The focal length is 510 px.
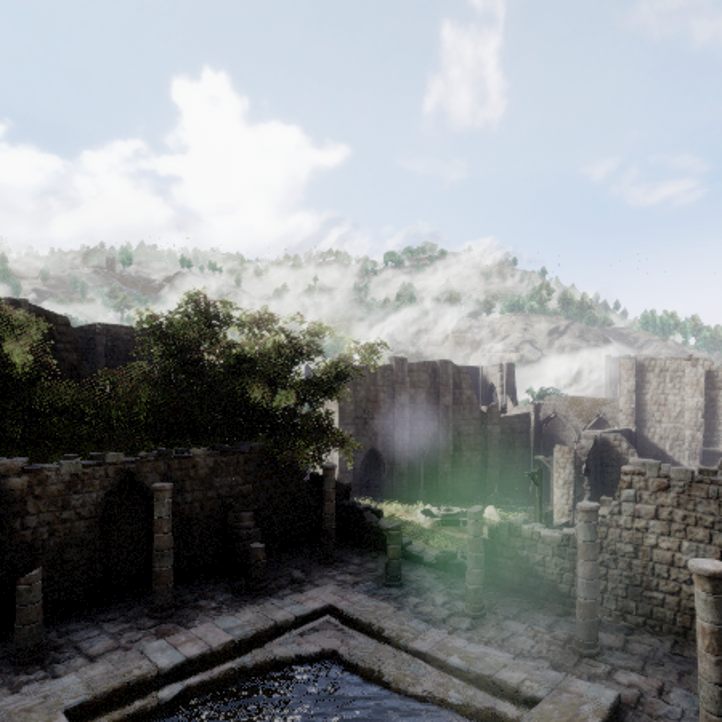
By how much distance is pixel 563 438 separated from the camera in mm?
47550

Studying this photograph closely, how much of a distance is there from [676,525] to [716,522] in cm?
101

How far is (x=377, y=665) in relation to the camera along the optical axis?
44.7 feet

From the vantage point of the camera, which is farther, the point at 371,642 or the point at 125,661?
the point at 371,642

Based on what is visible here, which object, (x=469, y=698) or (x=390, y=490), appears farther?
(x=390, y=490)

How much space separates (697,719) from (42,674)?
49.6 feet

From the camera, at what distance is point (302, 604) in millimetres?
15910

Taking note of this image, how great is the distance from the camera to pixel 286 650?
1415 cm

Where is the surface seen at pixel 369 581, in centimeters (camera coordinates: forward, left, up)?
(1875, -35, -821)

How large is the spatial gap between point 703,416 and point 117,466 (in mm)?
42415

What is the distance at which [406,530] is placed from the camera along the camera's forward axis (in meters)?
32.9

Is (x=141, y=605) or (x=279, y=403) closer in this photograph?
(x=141, y=605)

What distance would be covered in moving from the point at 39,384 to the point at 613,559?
2143 cm

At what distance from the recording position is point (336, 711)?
11.5m

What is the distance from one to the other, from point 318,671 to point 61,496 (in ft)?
31.1

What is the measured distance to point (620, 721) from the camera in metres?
10.6

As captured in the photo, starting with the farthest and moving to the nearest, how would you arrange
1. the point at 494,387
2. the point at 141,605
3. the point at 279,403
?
1. the point at 494,387
2. the point at 279,403
3. the point at 141,605

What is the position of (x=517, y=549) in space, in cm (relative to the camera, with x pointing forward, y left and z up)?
(1760, -548, -664)

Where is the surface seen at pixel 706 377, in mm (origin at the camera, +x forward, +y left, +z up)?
(40682, -27964, -1504)

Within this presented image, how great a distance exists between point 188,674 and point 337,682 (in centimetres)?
369

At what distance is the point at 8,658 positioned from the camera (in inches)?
524

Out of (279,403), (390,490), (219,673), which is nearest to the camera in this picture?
(219,673)

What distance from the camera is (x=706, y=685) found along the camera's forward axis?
28.4ft
